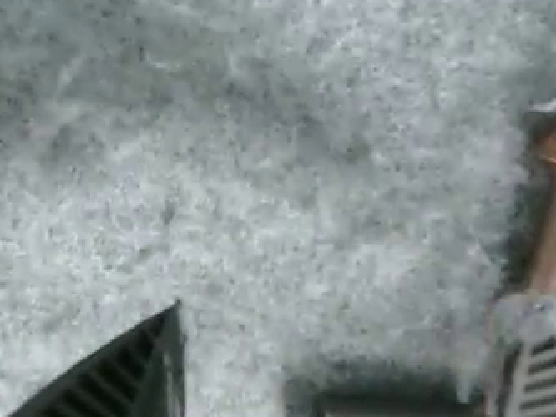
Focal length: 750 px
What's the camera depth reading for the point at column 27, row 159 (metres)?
roughly 0.153 metres
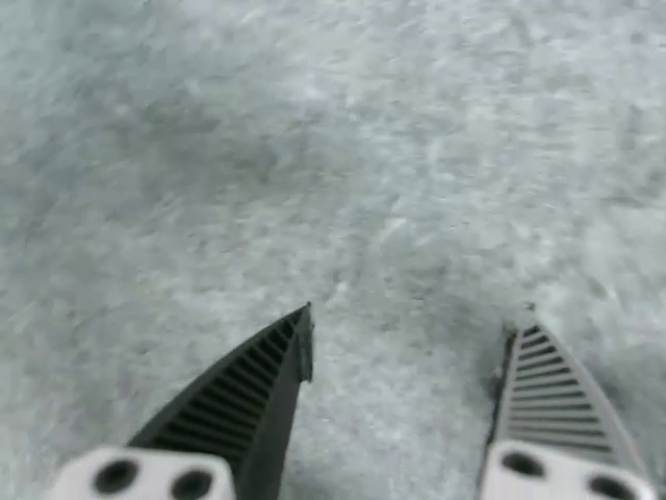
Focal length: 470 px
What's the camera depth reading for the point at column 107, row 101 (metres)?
roughly 0.220 metres
